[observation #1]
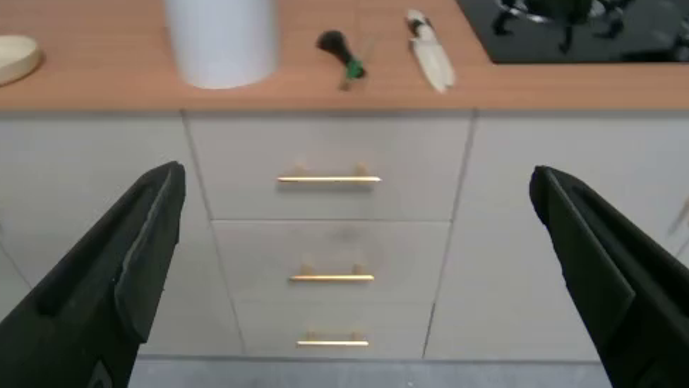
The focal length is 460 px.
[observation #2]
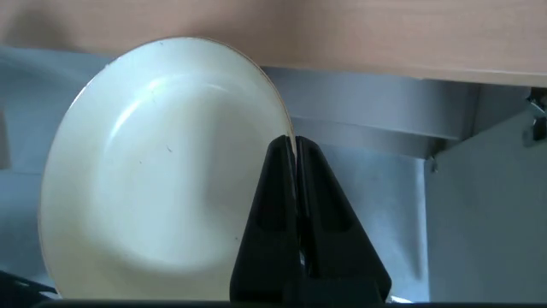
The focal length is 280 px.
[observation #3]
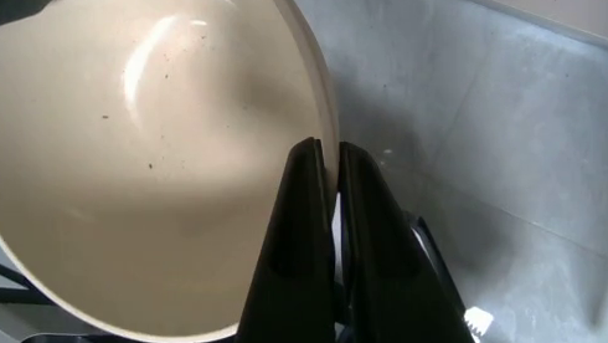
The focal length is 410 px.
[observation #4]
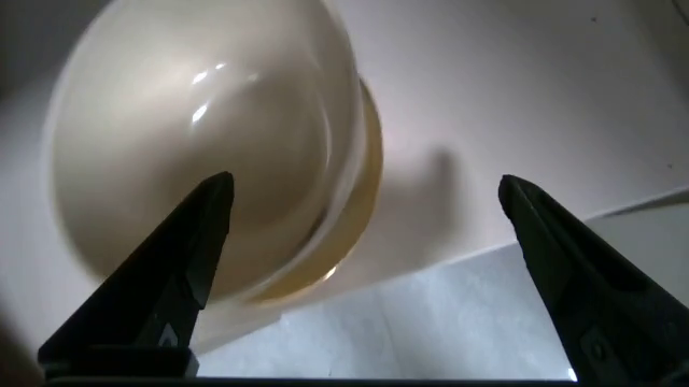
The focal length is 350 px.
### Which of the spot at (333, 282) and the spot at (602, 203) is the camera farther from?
the spot at (333, 282)

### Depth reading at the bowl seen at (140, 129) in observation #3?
0.205 m

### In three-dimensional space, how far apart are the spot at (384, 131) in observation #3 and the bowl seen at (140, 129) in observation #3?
0.500 m

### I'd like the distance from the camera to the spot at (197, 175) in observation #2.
0.171 m

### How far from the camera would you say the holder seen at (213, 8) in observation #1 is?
0.508 m

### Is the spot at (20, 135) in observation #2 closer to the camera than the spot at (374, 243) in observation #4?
no

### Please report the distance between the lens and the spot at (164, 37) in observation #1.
0.694 m

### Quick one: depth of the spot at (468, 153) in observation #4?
0.176 m

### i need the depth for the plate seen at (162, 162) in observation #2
0.177 m

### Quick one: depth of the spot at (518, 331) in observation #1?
0.930 m

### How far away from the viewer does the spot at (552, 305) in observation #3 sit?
0.600 m

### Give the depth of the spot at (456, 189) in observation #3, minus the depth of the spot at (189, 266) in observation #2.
0.462 m

